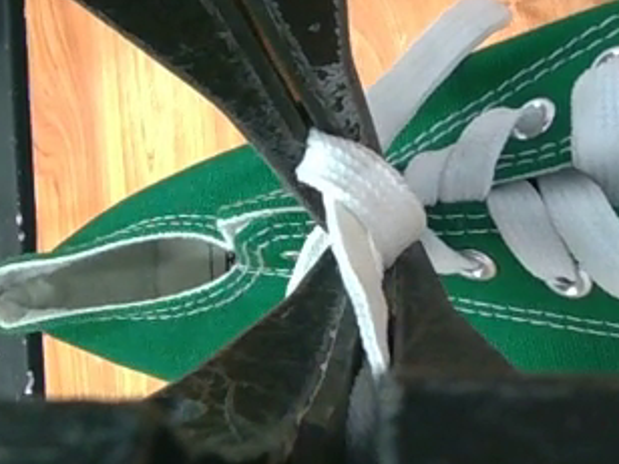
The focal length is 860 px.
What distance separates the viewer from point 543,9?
204mm

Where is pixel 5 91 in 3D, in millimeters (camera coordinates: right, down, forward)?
(-132, -63, 393)

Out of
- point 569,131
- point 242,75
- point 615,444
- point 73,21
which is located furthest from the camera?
point 73,21

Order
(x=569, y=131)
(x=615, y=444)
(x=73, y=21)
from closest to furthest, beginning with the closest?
1. (x=615, y=444)
2. (x=569, y=131)
3. (x=73, y=21)

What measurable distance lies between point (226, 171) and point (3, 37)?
9.25 inches

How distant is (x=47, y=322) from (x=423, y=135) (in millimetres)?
112

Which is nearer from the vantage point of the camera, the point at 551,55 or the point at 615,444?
the point at 615,444

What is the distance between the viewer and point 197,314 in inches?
8.49

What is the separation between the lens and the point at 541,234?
0.147 metres

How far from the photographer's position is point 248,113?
0.383ft

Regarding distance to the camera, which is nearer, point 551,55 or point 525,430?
point 525,430

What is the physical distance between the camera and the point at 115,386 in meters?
0.326

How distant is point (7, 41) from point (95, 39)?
70mm

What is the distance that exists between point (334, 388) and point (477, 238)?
0.252 ft

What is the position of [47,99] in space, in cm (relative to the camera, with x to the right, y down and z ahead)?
(-10.7, -5.6, 36.9)

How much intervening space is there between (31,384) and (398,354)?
305 mm

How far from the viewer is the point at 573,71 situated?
0.153m

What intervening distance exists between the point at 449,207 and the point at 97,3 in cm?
8.0

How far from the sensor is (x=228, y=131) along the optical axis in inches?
11.32

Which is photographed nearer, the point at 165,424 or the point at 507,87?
the point at 165,424

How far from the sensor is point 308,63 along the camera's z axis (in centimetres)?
11.2

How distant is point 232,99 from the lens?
114mm

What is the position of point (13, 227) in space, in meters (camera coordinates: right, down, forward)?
(-0.124, -0.003, 0.384)
